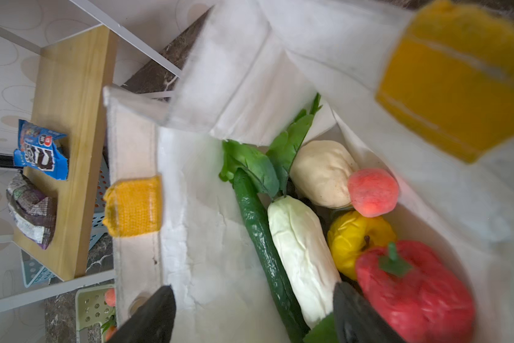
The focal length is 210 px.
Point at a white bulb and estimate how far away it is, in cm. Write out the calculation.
Position in the image: (301, 250)
Opposite edges: (283, 267), (329, 250)
Span in the image = √((329 - 283)² + (267 - 250)²) = 49 px
Physical span ≈ 4.3 cm
Distance from the camera = focal length × physical span / span in the image = 210 × 4.3 / 49 = 18.4 cm
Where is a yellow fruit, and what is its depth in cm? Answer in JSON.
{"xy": [355, 238], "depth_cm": 19.0}
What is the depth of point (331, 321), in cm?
17.2
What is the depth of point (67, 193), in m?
0.26
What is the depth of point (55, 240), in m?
0.26
